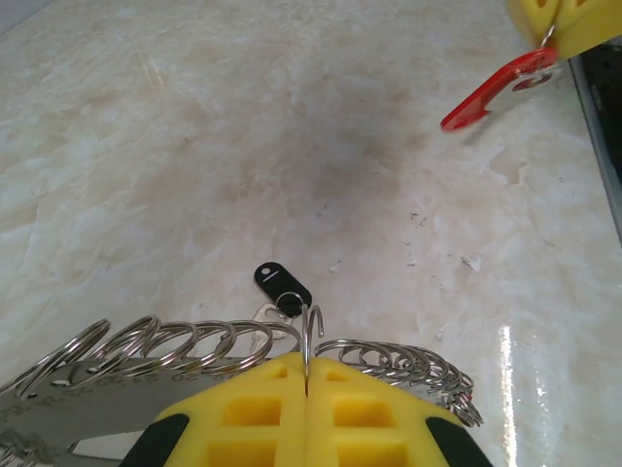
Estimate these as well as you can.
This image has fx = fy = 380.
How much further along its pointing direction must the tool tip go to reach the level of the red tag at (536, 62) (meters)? Roughly 0.069 meters.
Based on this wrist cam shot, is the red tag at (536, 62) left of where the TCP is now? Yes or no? No
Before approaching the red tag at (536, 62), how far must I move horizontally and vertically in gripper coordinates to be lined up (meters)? 0.076 meters to the right / 0.069 meters up.
